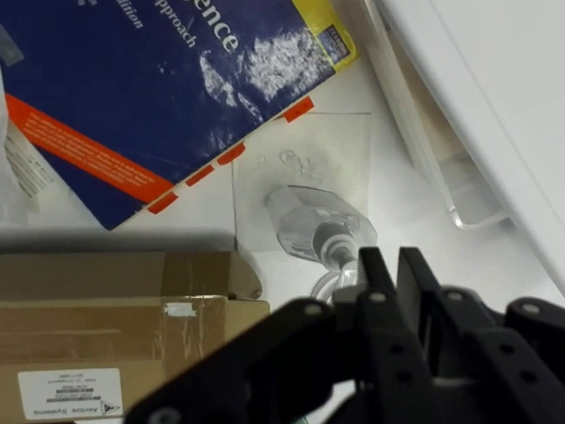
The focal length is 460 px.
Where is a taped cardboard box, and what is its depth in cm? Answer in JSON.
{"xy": [47, 336], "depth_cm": 35.7}
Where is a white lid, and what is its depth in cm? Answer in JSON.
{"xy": [564, 79], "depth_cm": 30.3}
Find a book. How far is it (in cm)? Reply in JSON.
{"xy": [147, 80], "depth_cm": 33.6}
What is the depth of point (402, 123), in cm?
39.6
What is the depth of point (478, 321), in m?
0.12
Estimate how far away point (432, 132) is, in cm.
40.6
